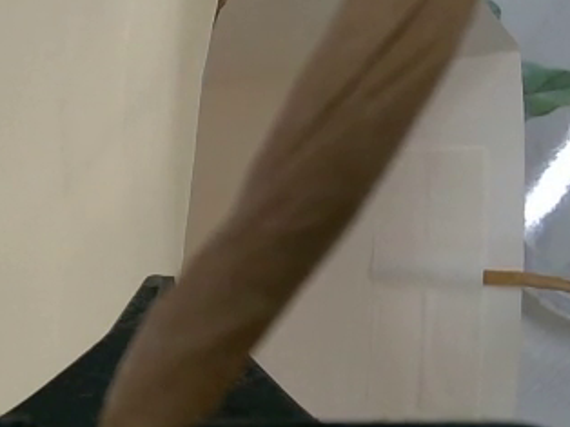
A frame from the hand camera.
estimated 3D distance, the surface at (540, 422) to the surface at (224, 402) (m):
0.248
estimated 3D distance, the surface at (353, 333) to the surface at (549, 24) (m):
0.171
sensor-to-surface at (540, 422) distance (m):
0.296
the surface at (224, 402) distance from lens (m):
0.083
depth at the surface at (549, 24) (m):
0.332
